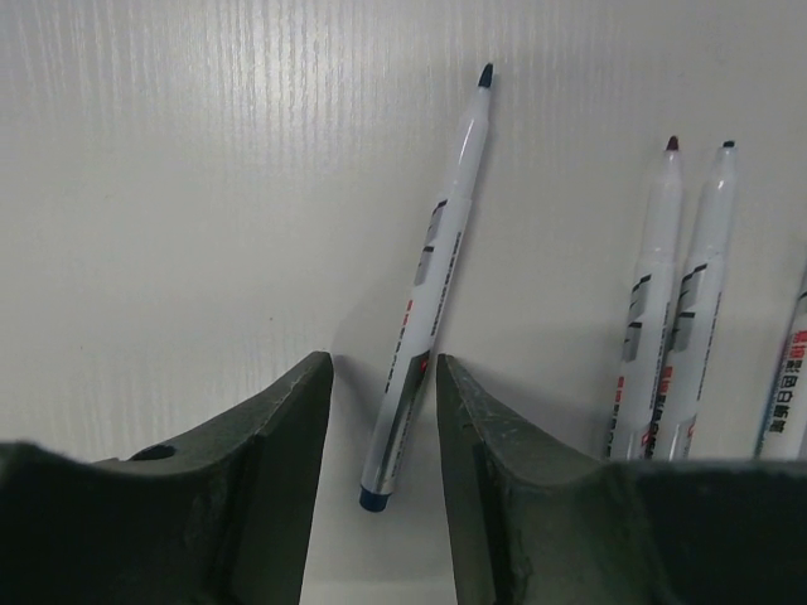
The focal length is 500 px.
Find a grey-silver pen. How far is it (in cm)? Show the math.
Position in the image: (425, 288)
Opposite edges: (369, 511), (490, 64)
Apparent size = sqrt((490 - 369)^2 + (511 - 64)^2) = 463 px
True size ≈ 13.6 cm
Distance from the camera = focal length * true size / apparent size = 500 * 13.6 / 463 = 14.7 cm
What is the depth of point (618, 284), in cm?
13.9
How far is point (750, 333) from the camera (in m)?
0.137
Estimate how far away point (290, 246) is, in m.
0.149
